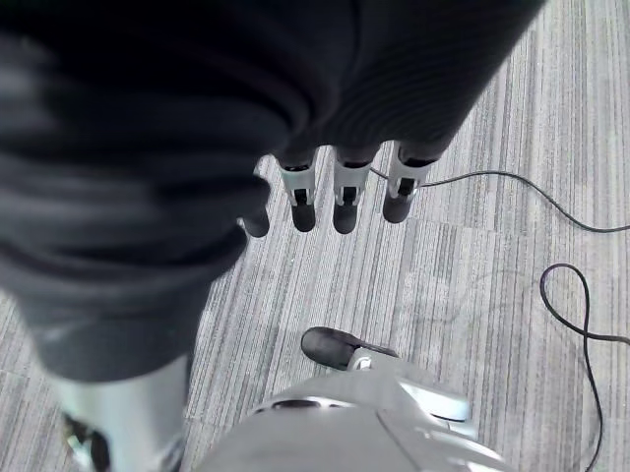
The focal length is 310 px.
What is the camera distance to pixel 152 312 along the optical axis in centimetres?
6.2

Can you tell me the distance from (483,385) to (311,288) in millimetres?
378

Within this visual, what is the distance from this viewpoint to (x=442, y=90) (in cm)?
7.9

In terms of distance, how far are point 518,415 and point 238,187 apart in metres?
0.735

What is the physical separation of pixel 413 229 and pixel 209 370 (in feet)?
1.714

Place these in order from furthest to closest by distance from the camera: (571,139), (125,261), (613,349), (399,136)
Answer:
(571,139) > (613,349) > (399,136) > (125,261)

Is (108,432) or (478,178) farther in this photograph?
(478,178)

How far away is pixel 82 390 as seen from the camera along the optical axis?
0.065 m

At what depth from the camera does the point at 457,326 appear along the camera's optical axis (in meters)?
0.617

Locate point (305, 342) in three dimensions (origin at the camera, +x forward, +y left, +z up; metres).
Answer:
(0.594, -0.013, -0.178)

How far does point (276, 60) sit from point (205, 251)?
0.131 feet

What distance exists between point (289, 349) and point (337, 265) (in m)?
0.201

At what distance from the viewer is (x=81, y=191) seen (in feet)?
0.163

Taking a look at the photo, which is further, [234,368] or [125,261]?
[234,368]

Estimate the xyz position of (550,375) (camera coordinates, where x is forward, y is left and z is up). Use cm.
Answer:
(58.5, -48.2, -23.9)

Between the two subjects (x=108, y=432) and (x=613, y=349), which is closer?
(x=108, y=432)

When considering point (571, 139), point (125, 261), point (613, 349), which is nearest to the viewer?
point (125, 261)

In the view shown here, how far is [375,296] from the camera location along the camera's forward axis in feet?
2.096

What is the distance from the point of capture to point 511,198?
0.674 metres

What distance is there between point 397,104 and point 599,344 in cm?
78.8

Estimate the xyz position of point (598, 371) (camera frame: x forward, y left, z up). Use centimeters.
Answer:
(57.9, -57.3, -23.2)

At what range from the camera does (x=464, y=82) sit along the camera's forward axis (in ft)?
0.263

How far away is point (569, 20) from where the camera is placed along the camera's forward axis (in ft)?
2.487
